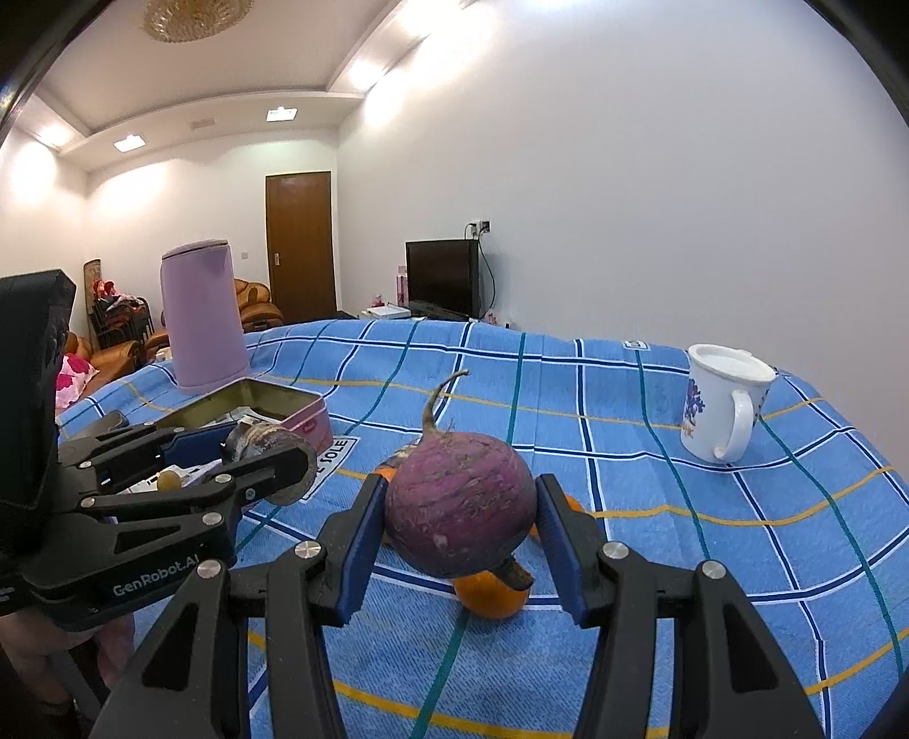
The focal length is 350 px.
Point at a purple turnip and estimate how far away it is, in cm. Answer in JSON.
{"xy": [462, 498], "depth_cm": 9.3}
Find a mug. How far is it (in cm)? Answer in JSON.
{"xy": [730, 383], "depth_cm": 23.3}
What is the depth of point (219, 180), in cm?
289.3
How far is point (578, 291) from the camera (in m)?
1.425
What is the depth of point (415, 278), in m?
2.279
